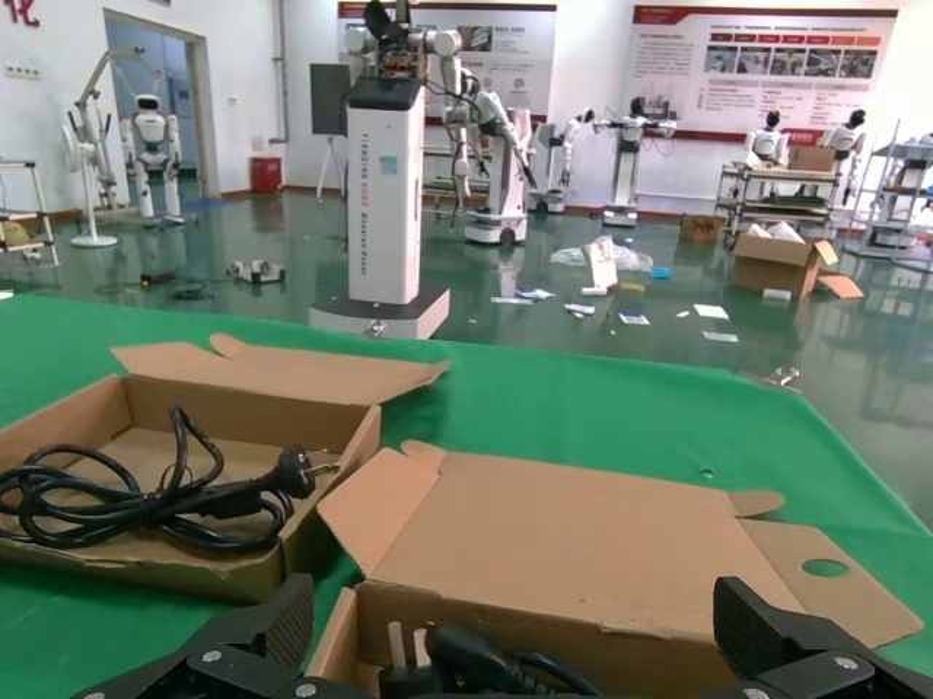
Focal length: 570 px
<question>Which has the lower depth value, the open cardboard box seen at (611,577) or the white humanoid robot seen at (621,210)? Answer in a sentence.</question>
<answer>Weighing the open cardboard box seen at (611,577) against the white humanoid robot seen at (621,210) for camera distance, the nearer is the open cardboard box.</answer>
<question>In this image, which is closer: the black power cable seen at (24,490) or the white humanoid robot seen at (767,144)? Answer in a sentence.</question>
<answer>In the depth comparison of the black power cable seen at (24,490) and the white humanoid robot seen at (767,144), the closer one is the black power cable.</answer>
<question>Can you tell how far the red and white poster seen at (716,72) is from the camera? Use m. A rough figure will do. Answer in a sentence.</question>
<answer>The estimated depth of the red and white poster seen at (716,72) from the camera is 6.25 m.</answer>
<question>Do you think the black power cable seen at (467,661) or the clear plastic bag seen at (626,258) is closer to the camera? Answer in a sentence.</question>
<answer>In the comparison between the black power cable seen at (467,661) and the clear plastic bag seen at (626,258), the closer to the camera is the black power cable.</answer>
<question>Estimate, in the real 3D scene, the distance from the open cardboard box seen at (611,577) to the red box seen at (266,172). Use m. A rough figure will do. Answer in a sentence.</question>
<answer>The direct distance between the open cardboard box seen at (611,577) and the red box seen at (266,172) works out to 7.54 m.</answer>
